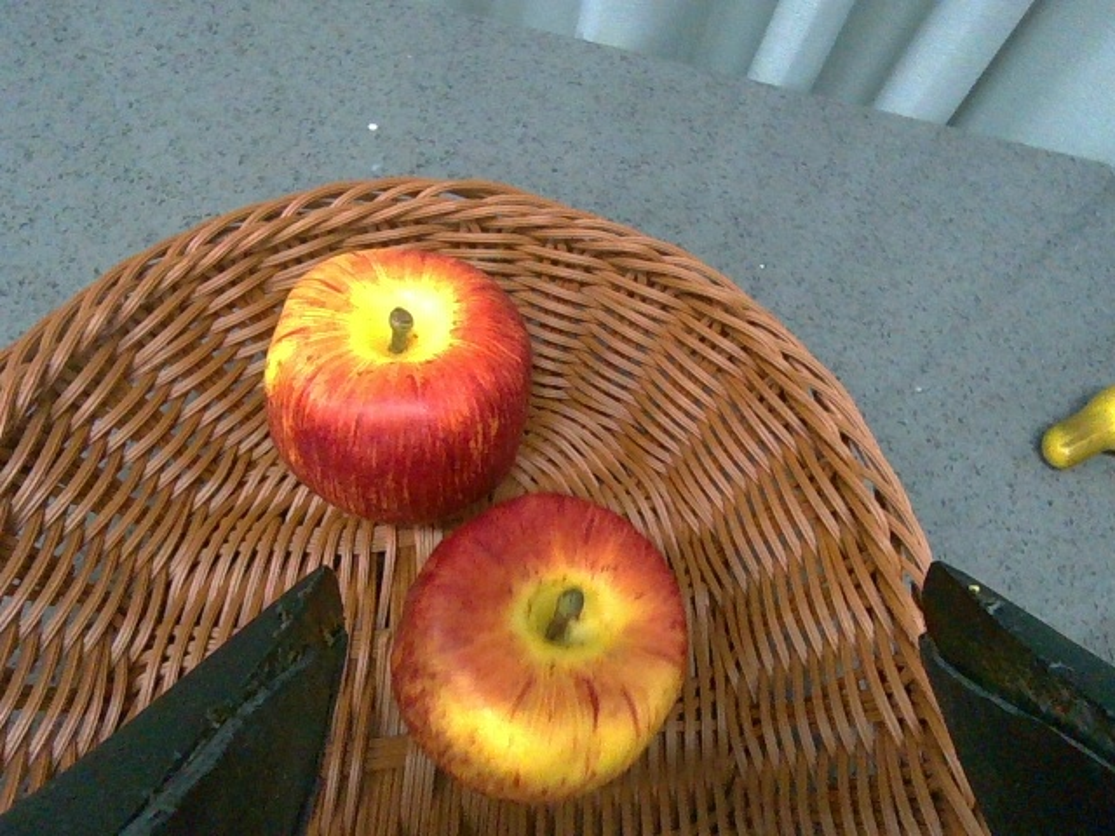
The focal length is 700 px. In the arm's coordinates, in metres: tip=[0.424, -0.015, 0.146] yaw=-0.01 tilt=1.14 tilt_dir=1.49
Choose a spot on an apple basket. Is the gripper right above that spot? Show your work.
Apple basket: at (157, 518)
Going straight down, the gripper lands at: (555, 670)
Error right in the picture ≈ -0.106 m
Error up in the picture ≈ 0.048 m
Picture right, in the arm's axes = (cos(yaw), sin(yaw)) = (cos(-0.01), sin(-0.01)) = (1.000, -0.010)
Picture up, in the arm's axes = (-sin(yaw), cos(yaw)) = (0.010, 1.000)
Move = error right × picture right + error up × picture up = -0.106 × (1.000, -0.010) + 0.048 × (0.010, 1.000) = (-0.106, 0.049) m
Goal = tip + move = (0.424, -0.015) + (-0.106, 0.049) = (0.318, 0.034) m
Distance to move = √((-0.106)² + 0.049²) = 0.117 m
Lined up (within 0.02 m)? 0.117 ≥ 0.02, so no
